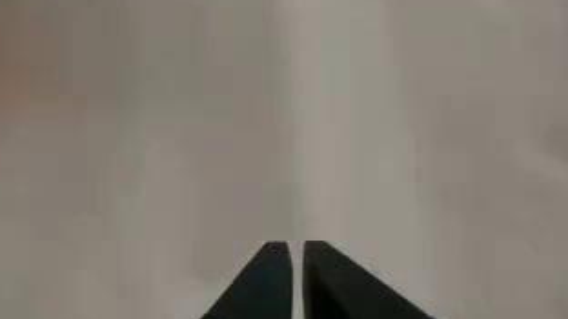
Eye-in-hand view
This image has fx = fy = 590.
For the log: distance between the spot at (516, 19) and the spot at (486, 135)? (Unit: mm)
67 mm

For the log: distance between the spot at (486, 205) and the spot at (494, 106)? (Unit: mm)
46 mm

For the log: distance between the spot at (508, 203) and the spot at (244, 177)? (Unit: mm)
108 mm

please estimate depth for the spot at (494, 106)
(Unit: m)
0.263 m

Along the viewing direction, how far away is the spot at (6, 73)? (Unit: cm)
21.7 cm

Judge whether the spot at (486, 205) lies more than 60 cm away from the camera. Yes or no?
no

